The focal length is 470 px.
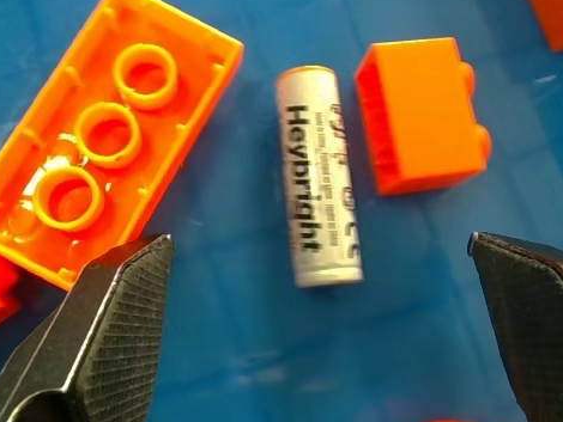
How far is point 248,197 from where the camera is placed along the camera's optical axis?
4.67 inches

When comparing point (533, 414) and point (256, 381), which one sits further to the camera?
point (256, 381)

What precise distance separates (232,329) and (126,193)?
41mm

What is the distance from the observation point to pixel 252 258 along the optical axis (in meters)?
0.116

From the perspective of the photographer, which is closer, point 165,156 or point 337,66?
point 165,156

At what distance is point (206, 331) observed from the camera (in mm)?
111

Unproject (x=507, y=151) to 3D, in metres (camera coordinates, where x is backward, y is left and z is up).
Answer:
(-0.132, -0.061, 0.016)

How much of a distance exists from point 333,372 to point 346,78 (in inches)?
3.01

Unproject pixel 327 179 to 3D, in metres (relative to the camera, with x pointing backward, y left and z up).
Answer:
(-0.108, -0.010, 0.007)

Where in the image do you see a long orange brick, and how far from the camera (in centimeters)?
(103, 150), 10.1 centimeters

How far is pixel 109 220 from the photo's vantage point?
9.7cm

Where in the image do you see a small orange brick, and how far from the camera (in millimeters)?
(419, 114), 106 millimeters

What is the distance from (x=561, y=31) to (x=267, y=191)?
92mm

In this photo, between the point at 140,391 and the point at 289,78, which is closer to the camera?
the point at 140,391

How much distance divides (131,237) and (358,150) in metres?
0.062

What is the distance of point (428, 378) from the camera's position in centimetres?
11.6

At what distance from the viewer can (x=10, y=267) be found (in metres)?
0.091

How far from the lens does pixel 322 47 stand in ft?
0.428

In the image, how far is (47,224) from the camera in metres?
0.092
